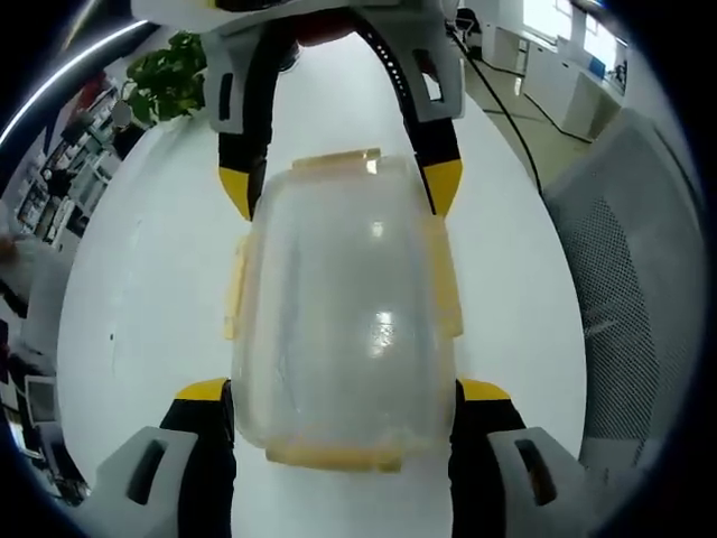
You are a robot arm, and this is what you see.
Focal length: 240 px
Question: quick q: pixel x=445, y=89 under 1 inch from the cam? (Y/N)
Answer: N.

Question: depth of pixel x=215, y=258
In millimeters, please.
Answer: 224 millimeters.

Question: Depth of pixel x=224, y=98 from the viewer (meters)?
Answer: About 0.082 meters from the camera.

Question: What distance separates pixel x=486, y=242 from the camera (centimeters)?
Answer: 18.4 centimeters from the camera.

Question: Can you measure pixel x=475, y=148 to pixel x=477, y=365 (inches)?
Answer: Around 9.5 inches.

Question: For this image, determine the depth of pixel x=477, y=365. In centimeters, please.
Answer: It's 14.8 centimeters away.

